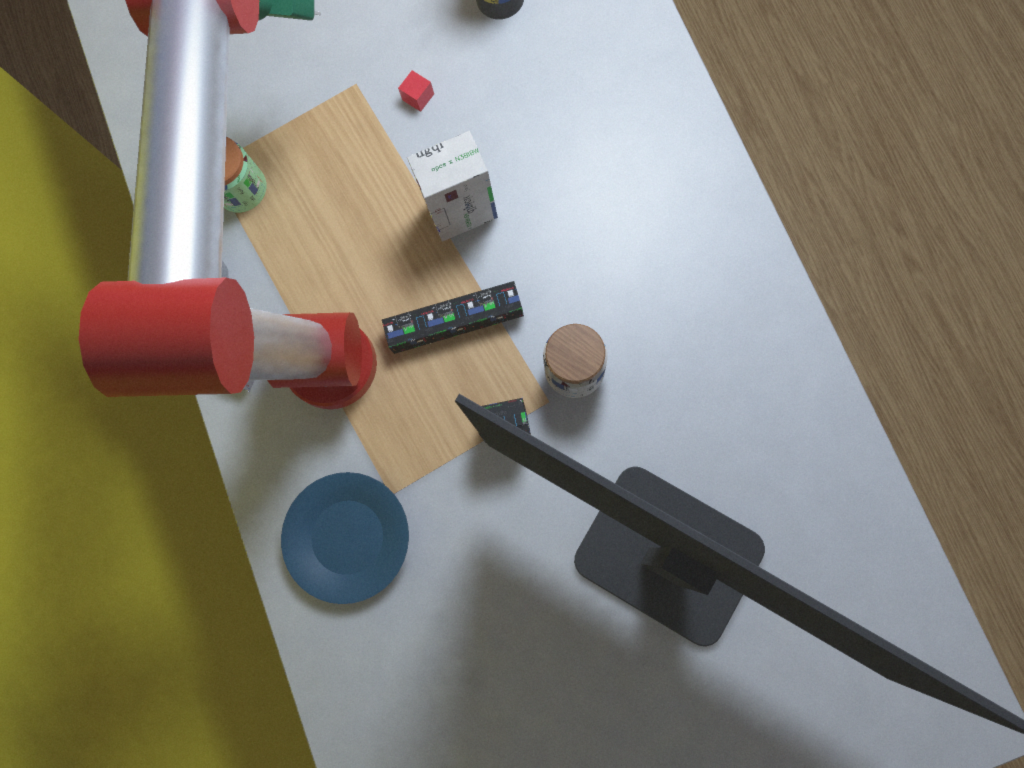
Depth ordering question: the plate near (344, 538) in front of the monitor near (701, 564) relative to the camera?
No
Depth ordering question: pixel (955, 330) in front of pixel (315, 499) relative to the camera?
No
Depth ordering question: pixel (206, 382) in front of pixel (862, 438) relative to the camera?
Yes
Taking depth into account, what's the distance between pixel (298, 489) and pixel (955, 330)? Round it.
Roughly 5 ft
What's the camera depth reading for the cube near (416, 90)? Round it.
Roughly 4 ft
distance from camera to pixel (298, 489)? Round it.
Roughly 4 ft
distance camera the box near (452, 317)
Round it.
Roughly 4 ft
